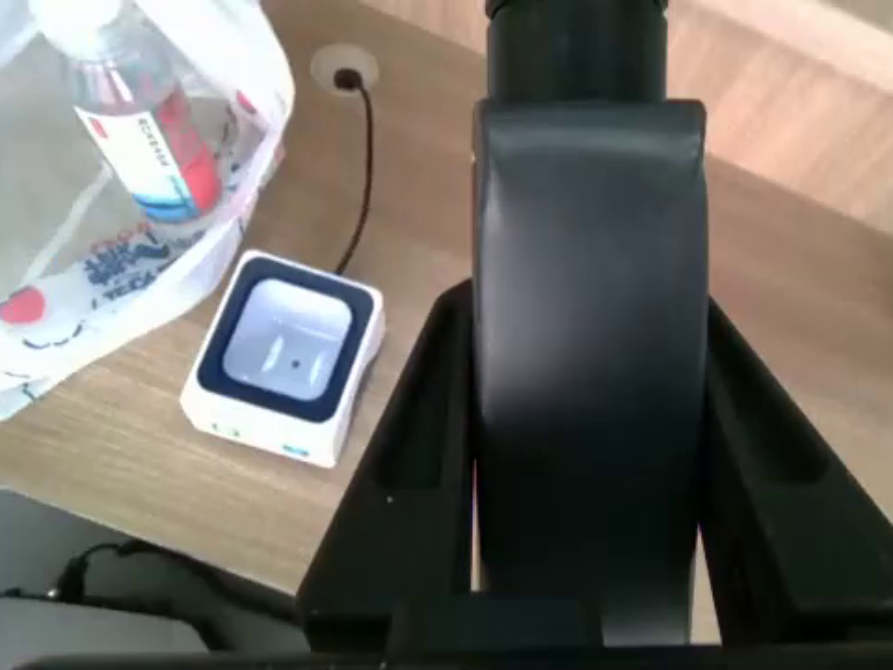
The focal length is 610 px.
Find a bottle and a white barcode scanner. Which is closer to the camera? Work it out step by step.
Bottle: at (119, 71), depth: about 30.4 cm
White barcode scanner: at (289, 350), depth: about 38.4 cm
Comparison: 30.4 < 38.4
Closer: bottle
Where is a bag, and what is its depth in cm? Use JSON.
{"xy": [58, 276], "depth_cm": 42.2}
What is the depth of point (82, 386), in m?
0.401
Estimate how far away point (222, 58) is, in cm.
40.7
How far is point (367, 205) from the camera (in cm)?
49.1
